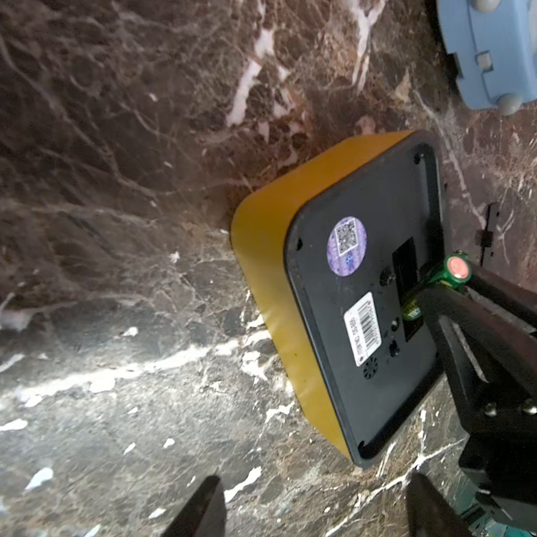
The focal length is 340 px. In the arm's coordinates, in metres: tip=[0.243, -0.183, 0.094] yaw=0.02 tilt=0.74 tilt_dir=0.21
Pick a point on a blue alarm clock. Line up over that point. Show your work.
Blue alarm clock: pixel (504, 37)
Where the gripper would land: (190, 372)
Gap right in the image: about 0.155 m
Gap up in the image: about 0.135 m
Image right, in the arm's axes = (cos(yaw), sin(yaw)) = (cos(0.02), sin(0.02)) = (1.000, 0.020)
Image up, in the arm's axes = (-sin(yaw), cos(yaw)) = (-0.020, 1.000)
Move = gap right * image right + gap up * image up = 0.155 * (1.000, 0.020) + 0.135 * (-0.020, 1.000) = (0.152, 0.138) m
Target = tip + move = (0.243, -0.183) + (0.152, 0.138) = (0.395, -0.045) m
Length of the move = sqrt(0.152^2 + 0.138^2) = 0.205 m
Lined up to begin with (within 0.02 m)? 0.205 >= 0.02, so no
